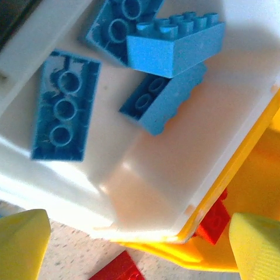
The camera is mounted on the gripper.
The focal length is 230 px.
Q: Please identify which of the white bin at pixel column 182, row 157 and the yellow-orange bin at pixel column 276, row 163 is closest to the gripper fingertips.
A: the white bin
